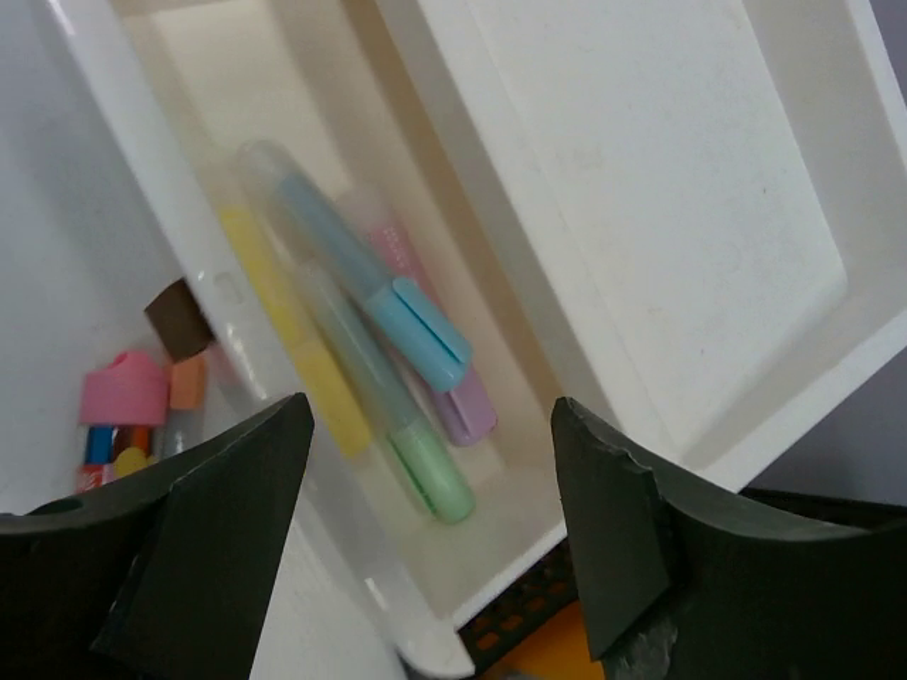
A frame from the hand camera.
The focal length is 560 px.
On which side should I place a label so it stays clear of the pink cap @ 124,393, right or left?
right
If a scanner swept across the photo starting from its left edge, which would it reach first, the pink cap @ 124,393 or the translucent blue highlighter @ 414,325?
the pink cap
